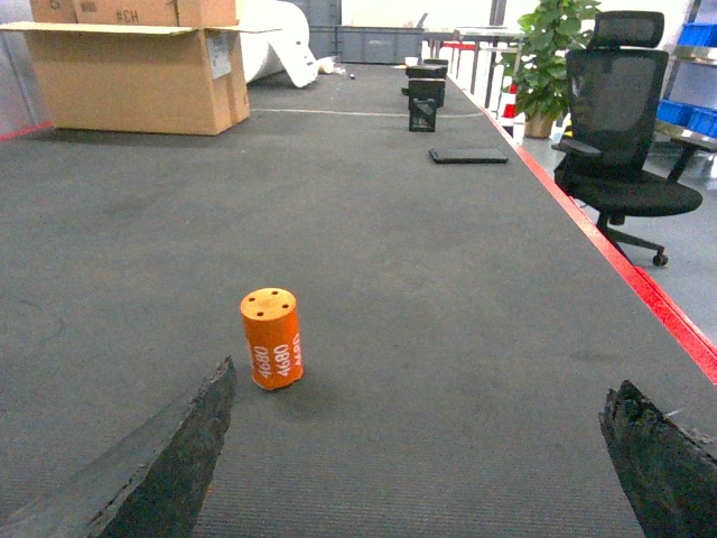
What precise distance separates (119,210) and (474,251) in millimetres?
573

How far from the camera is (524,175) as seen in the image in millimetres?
932

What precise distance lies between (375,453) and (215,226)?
0.472 m

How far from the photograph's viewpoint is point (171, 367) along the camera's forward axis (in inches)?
16.30

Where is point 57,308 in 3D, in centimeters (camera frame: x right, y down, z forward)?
(-34.0, 3.1, 49.2)

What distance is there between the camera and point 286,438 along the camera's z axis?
349mm

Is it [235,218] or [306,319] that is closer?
[306,319]

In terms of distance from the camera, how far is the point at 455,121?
134.0 centimetres

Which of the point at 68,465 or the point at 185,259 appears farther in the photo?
the point at 185,259

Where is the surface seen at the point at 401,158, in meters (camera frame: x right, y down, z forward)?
(0.079, -0.275, 1.014)

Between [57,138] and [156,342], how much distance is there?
960 millimetres

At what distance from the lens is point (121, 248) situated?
2.034ft

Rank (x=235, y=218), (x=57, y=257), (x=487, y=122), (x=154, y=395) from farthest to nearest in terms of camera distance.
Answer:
(x=487, y=122), (x=235, y=218), (x=57, y=257), (x=154, y=395)

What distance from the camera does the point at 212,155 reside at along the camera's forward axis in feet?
3.309

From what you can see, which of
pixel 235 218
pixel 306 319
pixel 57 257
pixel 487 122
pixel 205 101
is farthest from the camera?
pixel 487 122

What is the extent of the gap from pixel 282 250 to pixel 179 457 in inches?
21.94

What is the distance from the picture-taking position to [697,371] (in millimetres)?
424

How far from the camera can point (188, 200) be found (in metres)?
0.782

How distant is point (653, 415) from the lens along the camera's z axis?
3.34 inches

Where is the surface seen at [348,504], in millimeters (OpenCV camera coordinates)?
(-12, 153, 306)

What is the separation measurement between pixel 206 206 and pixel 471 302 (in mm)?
478

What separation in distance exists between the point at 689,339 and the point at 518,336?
0.182m

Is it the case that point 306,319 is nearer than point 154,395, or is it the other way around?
point 154,395
